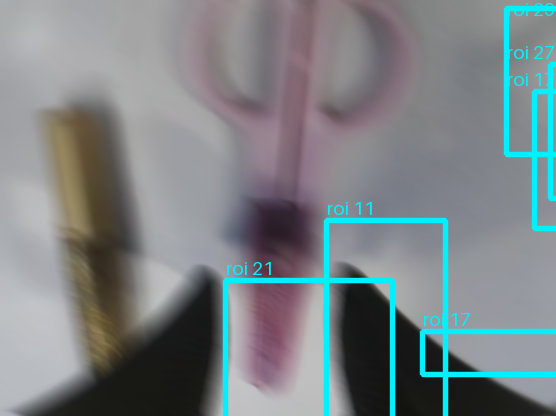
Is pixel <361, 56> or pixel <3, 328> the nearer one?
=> pixel <361, 56>
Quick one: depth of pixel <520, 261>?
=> around 4.9 inches
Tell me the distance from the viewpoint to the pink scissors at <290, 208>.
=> around 4.5 inches
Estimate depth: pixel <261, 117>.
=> around 4.2 inches
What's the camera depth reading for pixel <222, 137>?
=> around 4.4 inches
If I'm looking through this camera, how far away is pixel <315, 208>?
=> around 4.5 inches
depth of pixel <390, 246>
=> around 4.9 inches
